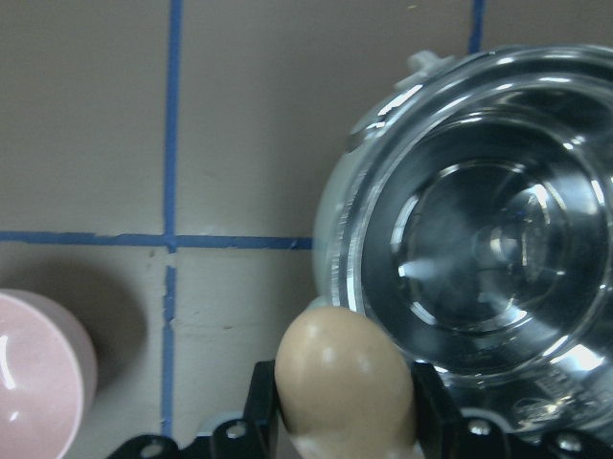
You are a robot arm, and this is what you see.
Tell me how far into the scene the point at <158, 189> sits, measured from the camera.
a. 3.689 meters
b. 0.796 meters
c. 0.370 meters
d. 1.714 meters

c

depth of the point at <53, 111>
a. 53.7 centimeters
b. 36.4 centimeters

b

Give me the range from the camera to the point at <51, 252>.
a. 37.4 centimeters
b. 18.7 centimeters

a

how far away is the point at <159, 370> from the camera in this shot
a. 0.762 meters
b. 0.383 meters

b

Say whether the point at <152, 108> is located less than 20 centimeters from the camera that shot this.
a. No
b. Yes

a

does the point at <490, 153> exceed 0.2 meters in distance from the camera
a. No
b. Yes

b

